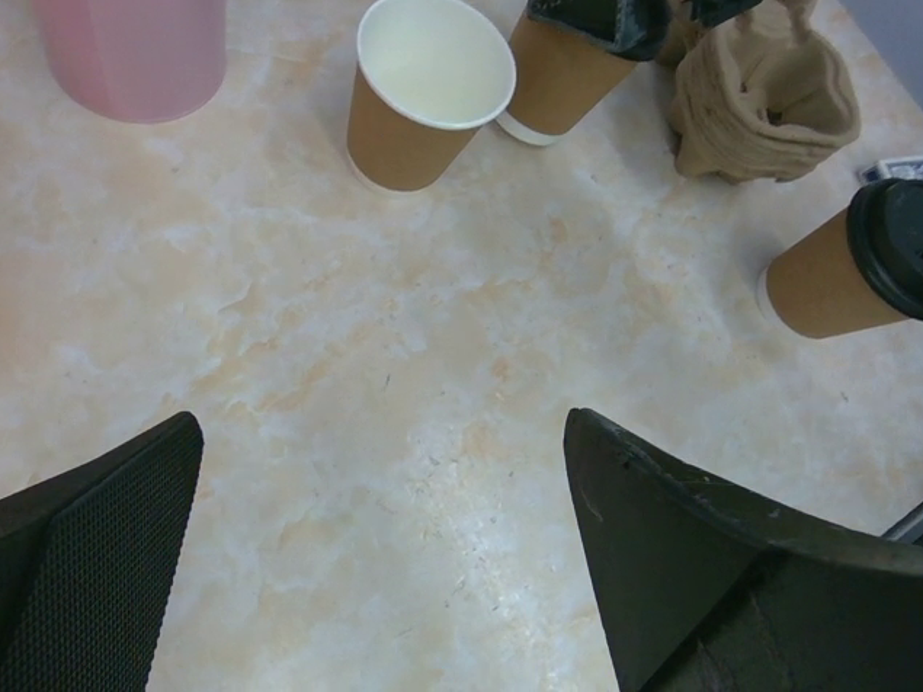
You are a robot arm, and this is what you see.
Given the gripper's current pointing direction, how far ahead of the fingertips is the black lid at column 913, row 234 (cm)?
19.9
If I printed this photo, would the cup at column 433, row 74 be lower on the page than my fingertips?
no
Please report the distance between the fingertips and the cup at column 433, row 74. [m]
0.299
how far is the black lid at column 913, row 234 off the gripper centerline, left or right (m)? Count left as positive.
-0.307
